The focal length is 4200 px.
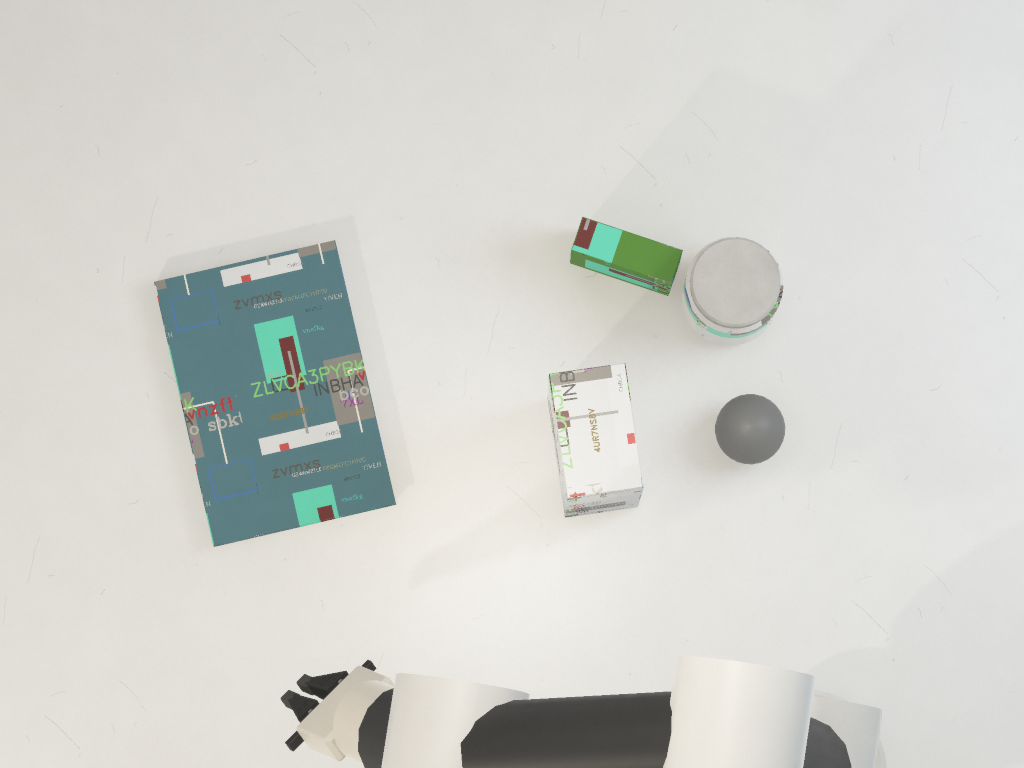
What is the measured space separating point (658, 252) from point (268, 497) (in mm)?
373

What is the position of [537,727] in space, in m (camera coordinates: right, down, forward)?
(0.019, 0.250, 3.057)

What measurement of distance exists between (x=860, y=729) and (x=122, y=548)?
0.620m

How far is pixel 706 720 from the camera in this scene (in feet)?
9.740

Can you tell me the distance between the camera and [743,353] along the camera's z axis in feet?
11.240

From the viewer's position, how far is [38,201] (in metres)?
3.443

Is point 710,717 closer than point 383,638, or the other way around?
point 710,717

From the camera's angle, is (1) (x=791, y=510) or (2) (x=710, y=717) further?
(1) (x=791, y=510)

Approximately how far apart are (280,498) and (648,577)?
305mm

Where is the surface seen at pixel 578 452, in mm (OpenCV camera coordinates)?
(51, 53, 3246)

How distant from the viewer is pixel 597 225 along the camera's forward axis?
3367mm

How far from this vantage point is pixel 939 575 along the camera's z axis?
340.4cm

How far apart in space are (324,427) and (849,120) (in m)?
0.500

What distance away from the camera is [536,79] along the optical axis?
3.454 meters

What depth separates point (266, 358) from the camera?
11.198 ft

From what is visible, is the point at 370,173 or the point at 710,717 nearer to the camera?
the point at 710,717

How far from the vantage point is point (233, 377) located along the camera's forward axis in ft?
11.192

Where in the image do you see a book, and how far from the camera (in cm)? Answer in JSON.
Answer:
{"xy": [274, 393], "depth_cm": 341.0}

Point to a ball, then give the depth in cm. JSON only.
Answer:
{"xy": [750, 429], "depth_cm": 336.2}
